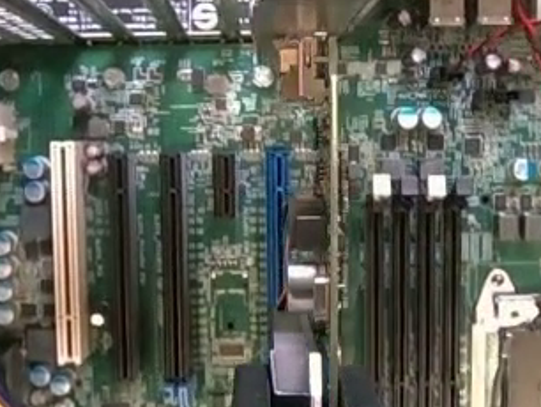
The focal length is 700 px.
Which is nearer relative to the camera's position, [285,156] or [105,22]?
[105,22]

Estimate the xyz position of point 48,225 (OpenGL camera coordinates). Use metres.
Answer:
(-0.087, -0.009, -0.271)

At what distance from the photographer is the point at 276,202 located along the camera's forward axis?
26.7cm

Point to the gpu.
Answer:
[312,292]

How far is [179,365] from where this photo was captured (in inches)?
10.65

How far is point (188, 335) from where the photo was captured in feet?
0.90

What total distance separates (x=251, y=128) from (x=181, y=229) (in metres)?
0.05

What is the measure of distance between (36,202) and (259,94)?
96 mm

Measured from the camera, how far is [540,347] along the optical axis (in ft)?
0.92

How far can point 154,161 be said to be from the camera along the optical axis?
0.899 ft

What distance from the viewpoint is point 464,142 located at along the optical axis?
0.28 m

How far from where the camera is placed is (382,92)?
0.903 ft

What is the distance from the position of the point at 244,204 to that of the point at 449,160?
83 mm

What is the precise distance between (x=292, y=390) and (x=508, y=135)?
0.588 feet

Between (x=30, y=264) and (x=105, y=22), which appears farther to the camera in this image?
(x=30, y=264)

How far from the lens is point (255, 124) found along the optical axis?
0.901ft

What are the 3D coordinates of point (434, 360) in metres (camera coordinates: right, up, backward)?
(0.065, -0.062, -0.280)
